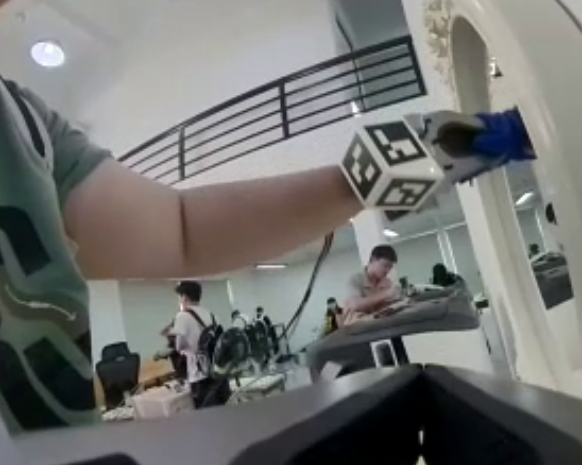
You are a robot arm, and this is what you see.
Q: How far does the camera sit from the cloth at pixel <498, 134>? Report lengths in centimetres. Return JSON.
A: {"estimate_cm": 30.8}
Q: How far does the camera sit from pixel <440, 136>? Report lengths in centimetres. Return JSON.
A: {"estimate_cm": 32.0}
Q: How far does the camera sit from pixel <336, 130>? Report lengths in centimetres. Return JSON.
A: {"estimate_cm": 312.2}
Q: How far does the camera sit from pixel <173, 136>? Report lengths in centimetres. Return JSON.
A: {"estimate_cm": 439.7}
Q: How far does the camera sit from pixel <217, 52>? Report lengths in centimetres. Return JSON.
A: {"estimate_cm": 406.2}
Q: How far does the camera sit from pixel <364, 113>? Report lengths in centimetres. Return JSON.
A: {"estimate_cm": 298.5}
